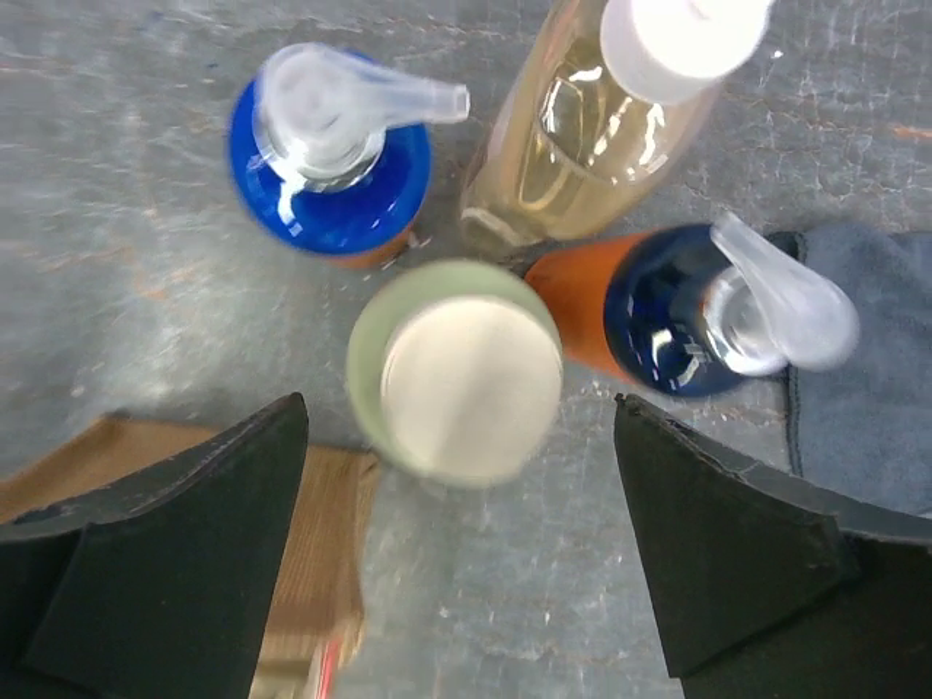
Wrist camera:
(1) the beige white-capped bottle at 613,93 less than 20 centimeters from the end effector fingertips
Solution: yep
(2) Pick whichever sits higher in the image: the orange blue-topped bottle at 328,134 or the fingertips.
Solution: In the image, the orange blue-topped bottle at 328,134 appears higher than the fingertips.
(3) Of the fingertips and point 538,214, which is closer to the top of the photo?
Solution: Point 538,214 is closer to the top edge than the fingertips.
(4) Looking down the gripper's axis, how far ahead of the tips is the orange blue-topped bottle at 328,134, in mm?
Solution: 26 millimeters in the pointing direction.
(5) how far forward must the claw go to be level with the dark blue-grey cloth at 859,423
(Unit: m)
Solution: I'd say 0.093 meters.
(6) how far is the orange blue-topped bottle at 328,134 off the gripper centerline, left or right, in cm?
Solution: Something like 2.6 centimeters to the left.
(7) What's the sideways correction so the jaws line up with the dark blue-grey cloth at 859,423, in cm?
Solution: 23.3 centimeters to the right.
